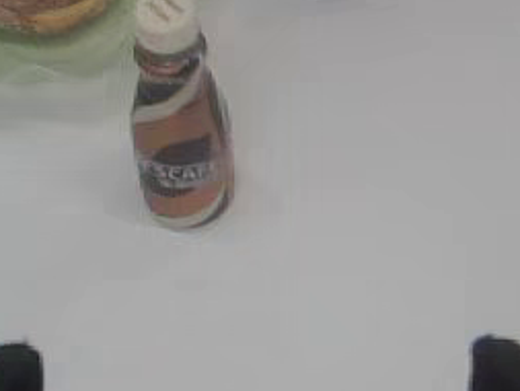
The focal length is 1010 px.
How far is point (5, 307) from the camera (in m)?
0.585
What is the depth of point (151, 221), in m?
0.616
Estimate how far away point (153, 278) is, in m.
0.593
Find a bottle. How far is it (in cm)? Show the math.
Location: (181, 128)
Edges: (132, 112), (222, 103)
Apparent span = √((222 − 132)² + (112 − 103)²) = 90 px
Actual span ≈ 4.9 cm
Distance = focal length × actual span / apparent span = 1010 × 4.9 / 90 = 55.0 cm
